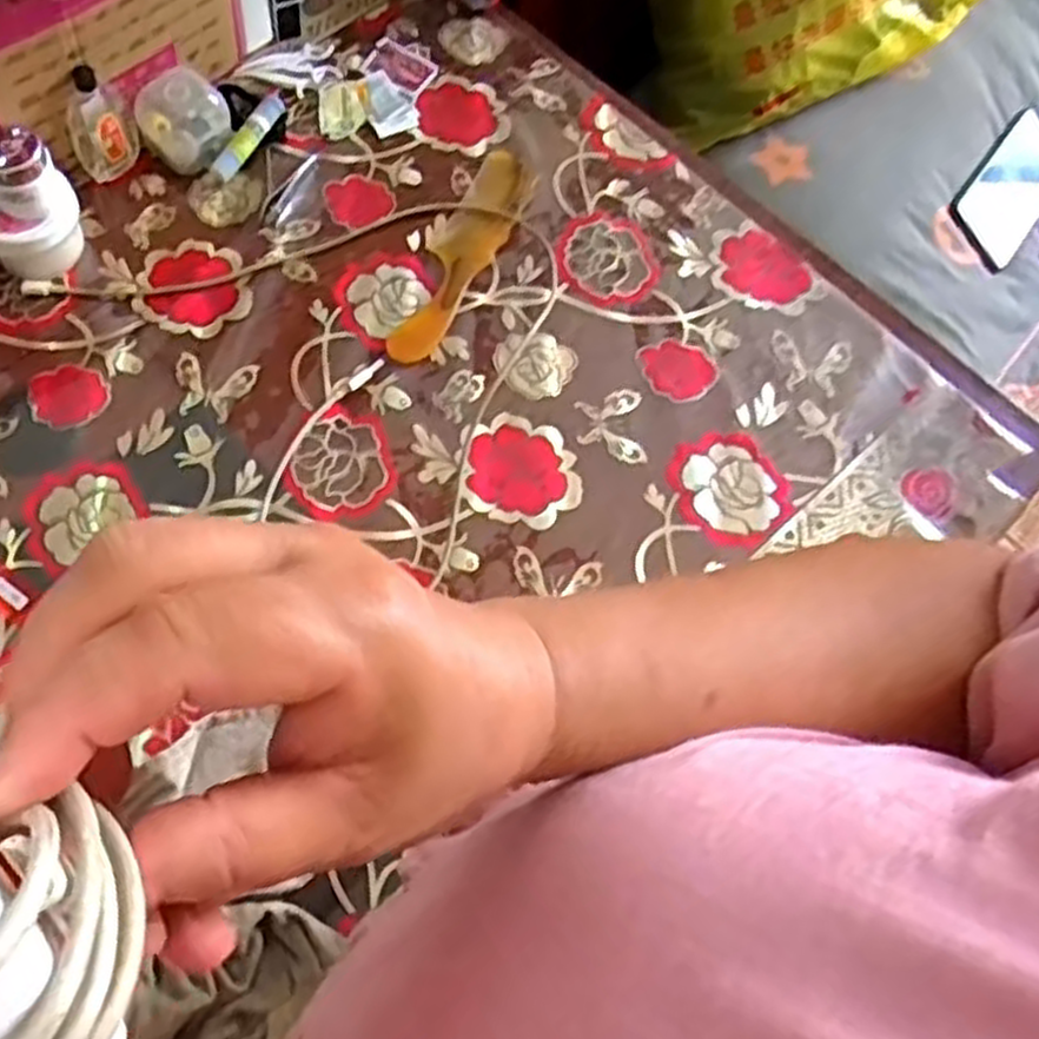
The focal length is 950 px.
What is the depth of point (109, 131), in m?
0.642
